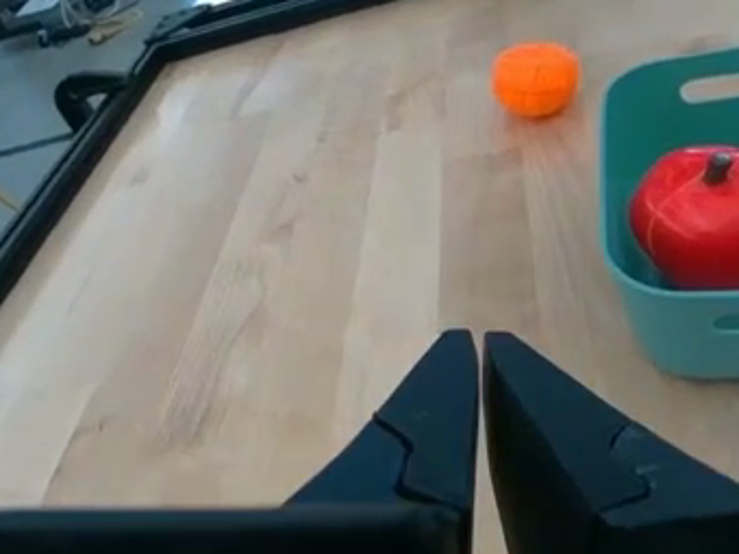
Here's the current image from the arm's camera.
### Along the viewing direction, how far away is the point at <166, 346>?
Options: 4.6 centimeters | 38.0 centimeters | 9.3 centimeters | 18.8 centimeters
38.0 centimeters

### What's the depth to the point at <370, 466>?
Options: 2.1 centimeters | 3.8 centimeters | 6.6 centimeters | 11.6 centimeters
6.6 centimeters

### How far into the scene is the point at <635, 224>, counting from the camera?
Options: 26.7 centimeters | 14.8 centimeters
26.7 centimeters

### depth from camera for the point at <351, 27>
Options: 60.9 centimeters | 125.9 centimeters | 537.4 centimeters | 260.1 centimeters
60.9 centimeters

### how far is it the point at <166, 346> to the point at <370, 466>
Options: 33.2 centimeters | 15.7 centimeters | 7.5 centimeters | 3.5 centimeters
33.2 centimeters

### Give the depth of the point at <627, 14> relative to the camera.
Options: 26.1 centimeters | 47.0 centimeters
47.0 centimeters

